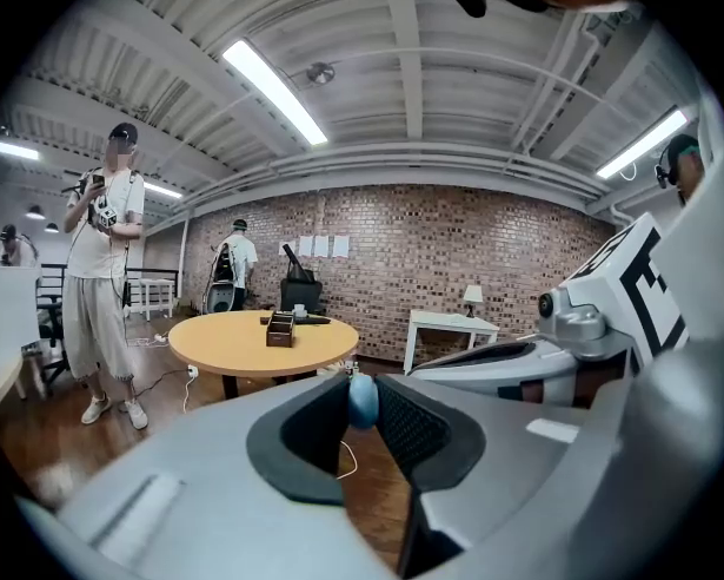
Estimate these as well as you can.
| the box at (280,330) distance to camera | 0.71 m |
